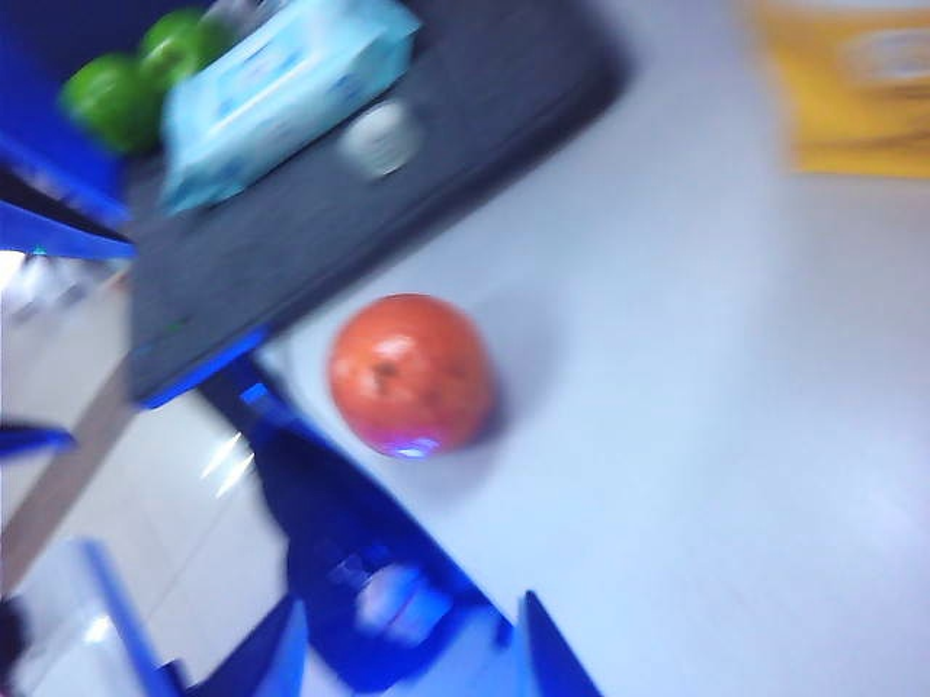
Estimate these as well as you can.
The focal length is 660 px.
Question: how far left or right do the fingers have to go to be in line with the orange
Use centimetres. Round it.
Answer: left: 2

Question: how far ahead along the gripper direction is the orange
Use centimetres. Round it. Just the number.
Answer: 17

